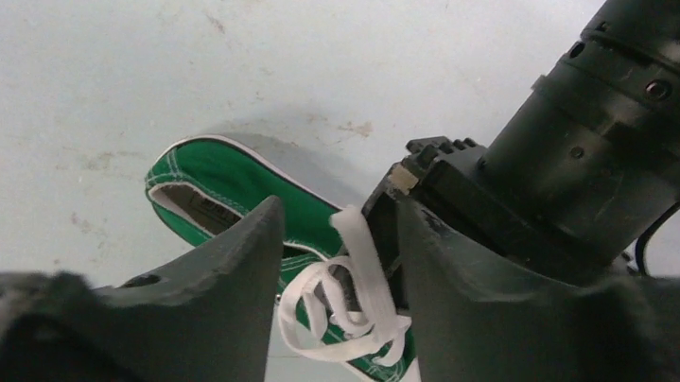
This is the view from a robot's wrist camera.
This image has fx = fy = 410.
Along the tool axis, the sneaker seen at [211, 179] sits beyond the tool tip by 0.04 m.
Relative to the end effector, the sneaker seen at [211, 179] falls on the left.
